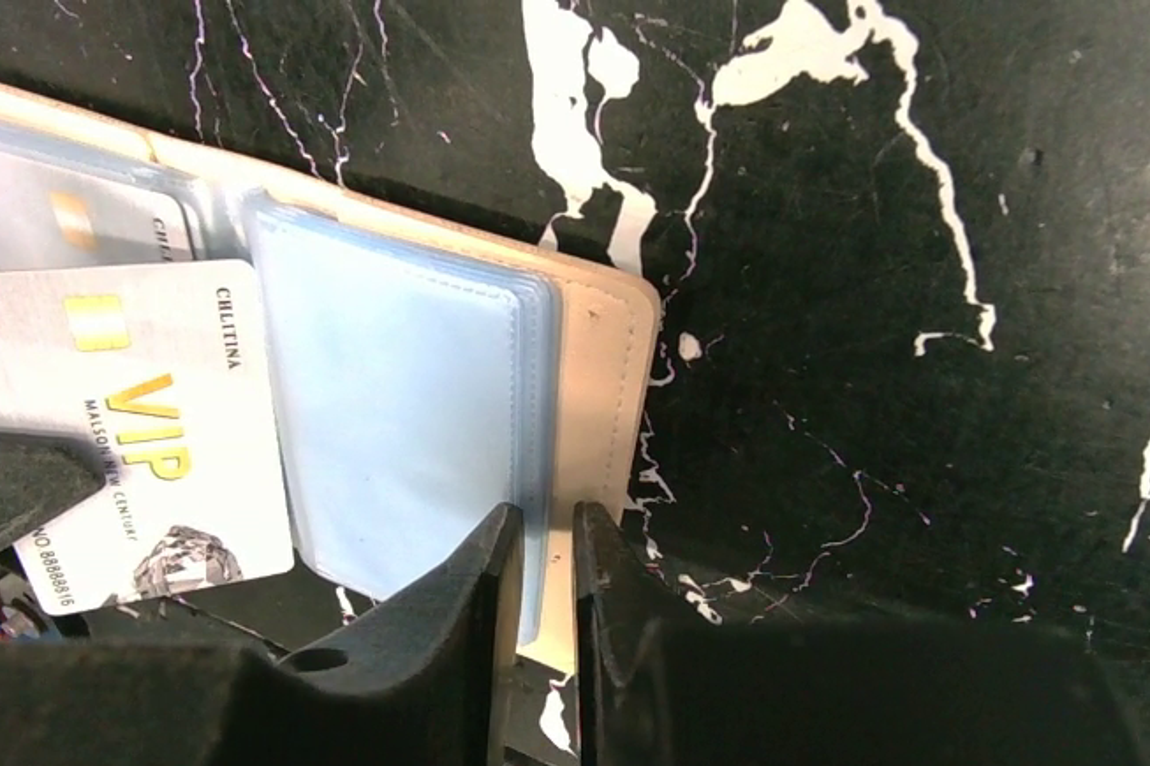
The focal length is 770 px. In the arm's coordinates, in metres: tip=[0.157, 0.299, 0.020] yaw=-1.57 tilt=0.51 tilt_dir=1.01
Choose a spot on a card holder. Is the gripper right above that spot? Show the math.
Card holder: at (414, 330)
Spot straight below the gripper: (544, 519)
Gap right in the image ≈ -0.022 m
Gap up in the image ≈ 0.038 m
Image right, in the arm's axes = (cos(yaw), sin(yaw)) = (cos(-1.57), sin(-1.57)) = (0.001, -1.000)
Image up, in the arm's axes = (-sin(yaw), cos(yaw)) = (1.000, 0.001)
Move = gap right × image right + gap up × image up = -0.022 × (0.001, -1.000) + 0.038 × (1.000, 0.001) = (0.038, 0.022) m
Target = tip + move = (0.157, 0.299) + (0.038, 0.022) = (0.195, 0.321) m
Length of the move = √(0.038² + 0.022²) = 0.044 m
Lined up (within 0.02 m)? 0.044 ≥ 0.02, so no
